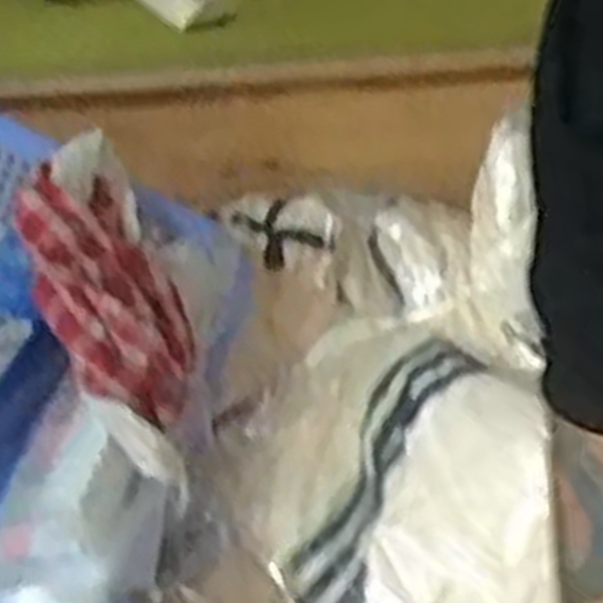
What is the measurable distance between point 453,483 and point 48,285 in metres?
0.213

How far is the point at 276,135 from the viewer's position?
33.51 inches

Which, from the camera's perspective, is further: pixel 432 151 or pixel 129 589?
pixel 432 151

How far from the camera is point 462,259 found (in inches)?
29.20

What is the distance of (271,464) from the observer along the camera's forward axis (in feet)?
2.225

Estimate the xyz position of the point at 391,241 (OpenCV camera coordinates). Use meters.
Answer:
(0.053, -0.035, 0.762)

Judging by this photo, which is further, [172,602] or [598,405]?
[172,602]

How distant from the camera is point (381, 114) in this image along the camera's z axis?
33.78 inches

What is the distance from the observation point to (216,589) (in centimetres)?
63.4

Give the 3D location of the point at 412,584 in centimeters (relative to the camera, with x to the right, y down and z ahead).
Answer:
(5.2, 13.2, 62.0)

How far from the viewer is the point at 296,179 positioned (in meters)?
0.829

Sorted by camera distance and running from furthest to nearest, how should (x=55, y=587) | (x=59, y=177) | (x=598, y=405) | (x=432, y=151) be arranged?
(x=432, y=151), (x=59, y=177), (x=55, y=587), (x=598, y=405)

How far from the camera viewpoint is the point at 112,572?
0.591 m

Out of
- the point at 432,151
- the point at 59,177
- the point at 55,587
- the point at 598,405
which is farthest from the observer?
the point at 432,151

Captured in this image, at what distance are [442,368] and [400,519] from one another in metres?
0.080

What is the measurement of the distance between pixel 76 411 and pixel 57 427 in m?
0.012

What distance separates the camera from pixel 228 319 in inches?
27.74

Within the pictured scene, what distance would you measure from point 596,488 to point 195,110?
53.9cm

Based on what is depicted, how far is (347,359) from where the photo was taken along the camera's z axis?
0.744m

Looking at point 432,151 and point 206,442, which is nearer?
point 206,442

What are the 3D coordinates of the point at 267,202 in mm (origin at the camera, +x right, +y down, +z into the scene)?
(-21, -62, 813)

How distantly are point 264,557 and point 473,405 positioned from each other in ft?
0.415
